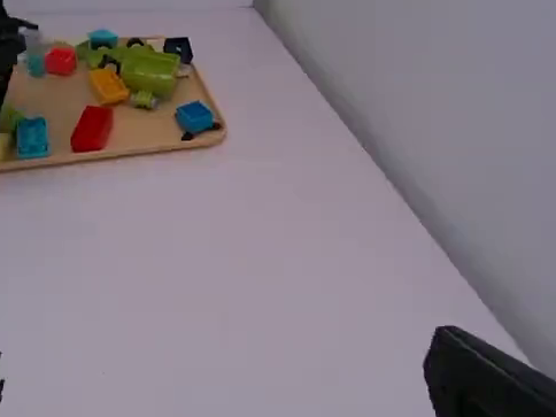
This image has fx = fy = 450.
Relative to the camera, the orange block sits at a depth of 570 mm.
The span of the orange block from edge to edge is 39 mm.
